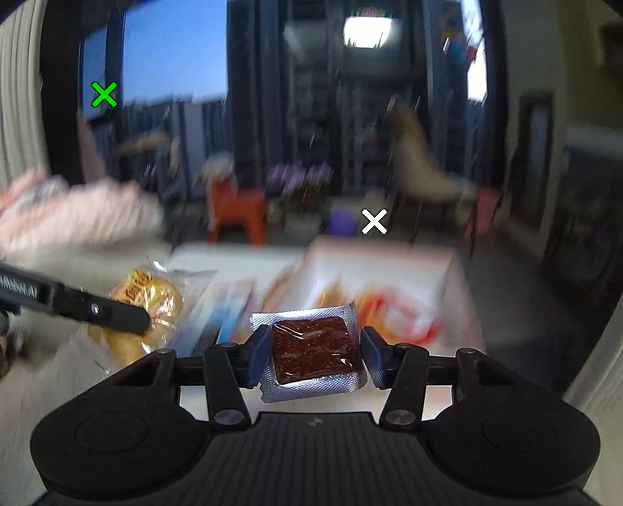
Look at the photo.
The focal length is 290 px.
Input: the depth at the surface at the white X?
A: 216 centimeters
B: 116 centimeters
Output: A
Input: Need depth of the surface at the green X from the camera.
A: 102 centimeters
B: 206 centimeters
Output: B
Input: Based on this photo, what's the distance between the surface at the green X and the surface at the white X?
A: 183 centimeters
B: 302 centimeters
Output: B
